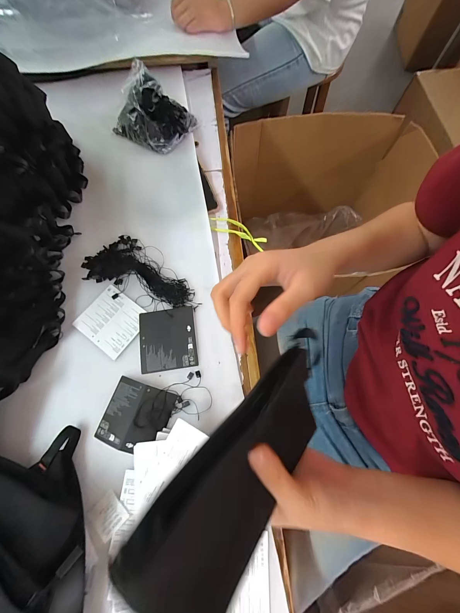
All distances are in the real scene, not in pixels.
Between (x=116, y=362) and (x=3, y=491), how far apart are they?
18.5 cm

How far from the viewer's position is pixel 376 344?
31.2 centimetres

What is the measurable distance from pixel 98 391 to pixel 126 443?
0.091 metres

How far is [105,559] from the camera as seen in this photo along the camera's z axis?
0.308 metres

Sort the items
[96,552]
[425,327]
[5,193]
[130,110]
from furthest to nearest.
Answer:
[130,110], [5,193], [96,552], [425,327]

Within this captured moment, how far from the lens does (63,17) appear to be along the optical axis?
0.523 m

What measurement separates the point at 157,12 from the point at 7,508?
0.918m

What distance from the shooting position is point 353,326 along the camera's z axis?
379 mm

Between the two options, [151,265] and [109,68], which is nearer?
[151,265]

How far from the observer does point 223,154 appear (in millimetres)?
560

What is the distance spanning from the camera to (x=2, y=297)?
352 millimetres

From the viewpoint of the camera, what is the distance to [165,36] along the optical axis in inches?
22.62

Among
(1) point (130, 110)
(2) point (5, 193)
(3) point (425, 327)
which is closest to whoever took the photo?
(3) point (425, 327)

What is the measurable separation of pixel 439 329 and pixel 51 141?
2.026ft

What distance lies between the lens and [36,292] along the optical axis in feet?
1.327

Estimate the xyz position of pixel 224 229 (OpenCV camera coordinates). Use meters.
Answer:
(-0.011, -0.146, 0.475)

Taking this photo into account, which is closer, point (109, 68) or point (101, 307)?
point (101, 307)

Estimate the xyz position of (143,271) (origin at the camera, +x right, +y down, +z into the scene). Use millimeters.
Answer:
(-152, -62, 441)

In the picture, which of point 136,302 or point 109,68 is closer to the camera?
point 136,302

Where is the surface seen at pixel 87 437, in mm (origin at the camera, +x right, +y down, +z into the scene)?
(-205, 189, 360)

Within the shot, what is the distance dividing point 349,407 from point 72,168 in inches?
25.17

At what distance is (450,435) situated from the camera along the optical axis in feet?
0.716

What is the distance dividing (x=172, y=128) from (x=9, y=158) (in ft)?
0.967
